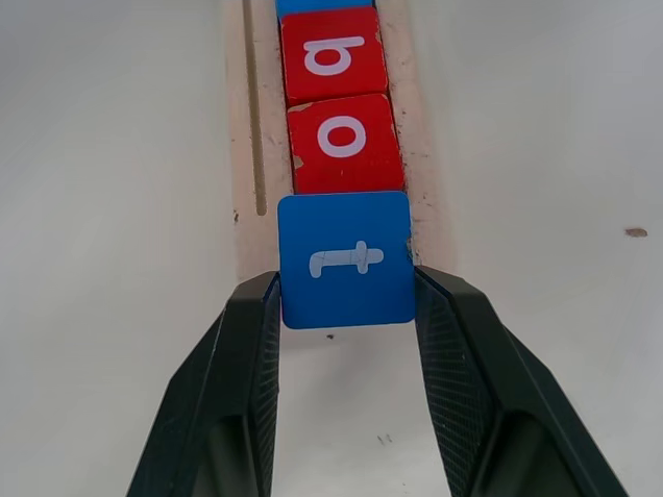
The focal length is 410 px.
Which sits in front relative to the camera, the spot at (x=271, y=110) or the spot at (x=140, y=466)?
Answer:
the spot at (x=140, y=466)
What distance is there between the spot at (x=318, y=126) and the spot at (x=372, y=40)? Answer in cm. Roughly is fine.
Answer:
about 3 centimeters
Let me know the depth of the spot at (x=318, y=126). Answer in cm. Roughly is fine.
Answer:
about 12 centimeters
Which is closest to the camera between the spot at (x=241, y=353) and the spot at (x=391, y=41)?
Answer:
the spot at (x=241, y=353)
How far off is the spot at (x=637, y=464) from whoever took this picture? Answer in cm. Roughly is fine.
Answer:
about 11 centimeters
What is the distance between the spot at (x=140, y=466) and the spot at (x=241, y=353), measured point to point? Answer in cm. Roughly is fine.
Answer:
about 2 centimeters
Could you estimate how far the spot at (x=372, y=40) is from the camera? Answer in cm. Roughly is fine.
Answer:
about 13 centimeters
